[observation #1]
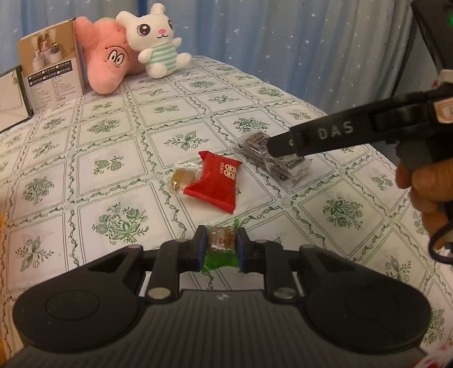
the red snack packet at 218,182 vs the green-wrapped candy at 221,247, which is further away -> the red snack packet
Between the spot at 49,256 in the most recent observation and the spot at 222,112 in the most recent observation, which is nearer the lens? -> the spot at 49,256 in the most recent observation
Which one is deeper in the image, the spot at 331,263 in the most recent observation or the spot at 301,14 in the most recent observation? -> the spot at 301,14 in the most recent observation
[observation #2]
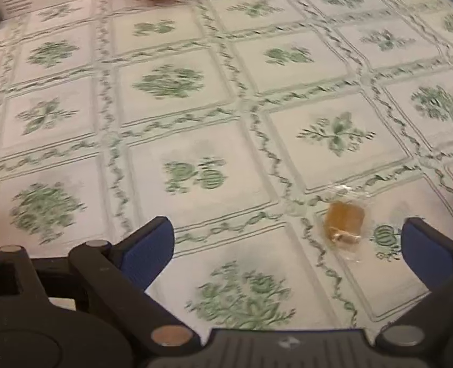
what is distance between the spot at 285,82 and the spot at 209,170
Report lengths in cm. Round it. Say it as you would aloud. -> ten centimetres
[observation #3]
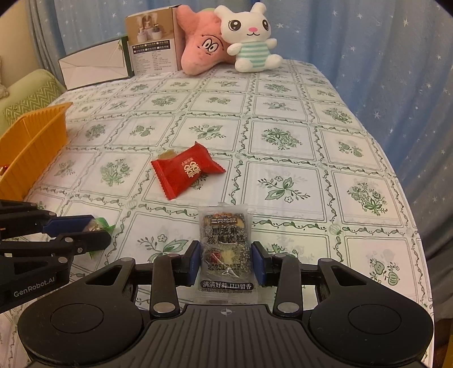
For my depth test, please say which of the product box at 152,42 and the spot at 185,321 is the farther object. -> the product box at 152,42
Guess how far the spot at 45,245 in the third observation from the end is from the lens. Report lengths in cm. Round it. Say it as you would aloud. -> fourteen centimetres
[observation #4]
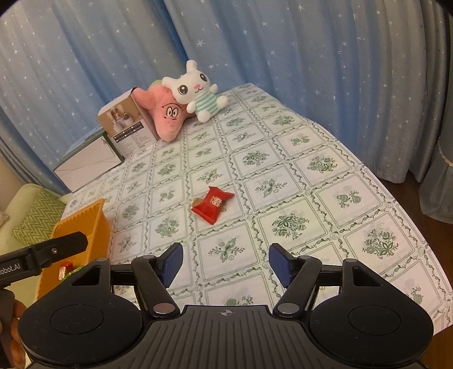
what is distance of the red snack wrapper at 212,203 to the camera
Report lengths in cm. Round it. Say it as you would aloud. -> thirty-six centimetres
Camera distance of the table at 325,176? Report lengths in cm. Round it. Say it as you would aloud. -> thirty-three centimetres
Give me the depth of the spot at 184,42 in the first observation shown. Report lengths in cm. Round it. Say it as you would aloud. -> fifty-seven centimetres
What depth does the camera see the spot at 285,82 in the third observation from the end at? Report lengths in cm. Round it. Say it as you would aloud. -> thirty centimetres
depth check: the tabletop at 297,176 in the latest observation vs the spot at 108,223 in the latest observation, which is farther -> the spot at 108,223 in the latest observation
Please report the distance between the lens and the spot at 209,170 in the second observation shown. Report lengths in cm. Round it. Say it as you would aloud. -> twenty-five centimetres
